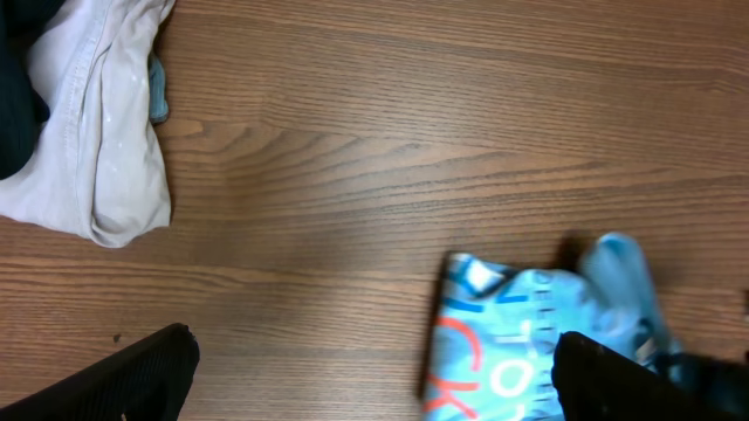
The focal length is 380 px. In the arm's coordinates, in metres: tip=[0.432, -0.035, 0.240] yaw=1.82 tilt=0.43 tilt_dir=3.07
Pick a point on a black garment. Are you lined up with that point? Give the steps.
Black garment: pixel (25, 116)
Spot straight below the gripper: (335, 235)
Gap right in the image ≈ -0.196 m
Gap up in the image ≈ 0.083 m
Image right, in the arm's axes = (cos(yaw), sin(yaw)) = (cos(1.82), sin(1.82)) = (-0.247, 0.969)
Image up, in the arm's axes = (-sin(yaw), cos(yaw)) = (-0.969, -0.247)
Move = gap right × image right + gap up × image up = -0.196 × (-0.247, 0.969) + 0.083 × (-0.969, -0.247) = (-0.032, -0.210) m
New position = tip + move = (0.432, -0.035) + (-0.032, -0.210) = (0.400, -0.245) m
Distance to move = √((-0.032)² + (-0.210)²) = 0.212 m
Lined up (within 0.02 m)? 0.212 ≥ 0.02, so no
